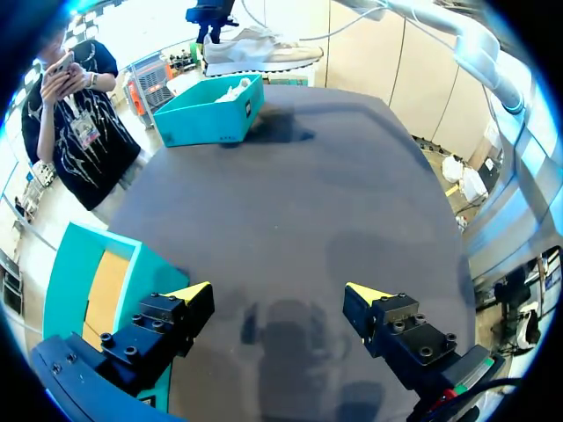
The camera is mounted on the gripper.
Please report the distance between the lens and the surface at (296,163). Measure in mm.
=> Close to 462 millimetres.
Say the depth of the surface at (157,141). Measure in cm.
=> Somewhere near 212.6 centimetres.
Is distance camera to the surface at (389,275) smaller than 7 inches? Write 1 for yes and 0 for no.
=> 0
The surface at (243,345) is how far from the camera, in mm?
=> I'd say 232 millimetres.
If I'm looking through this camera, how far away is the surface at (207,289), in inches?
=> About 4.1 inches.
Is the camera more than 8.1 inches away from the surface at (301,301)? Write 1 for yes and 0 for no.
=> 1
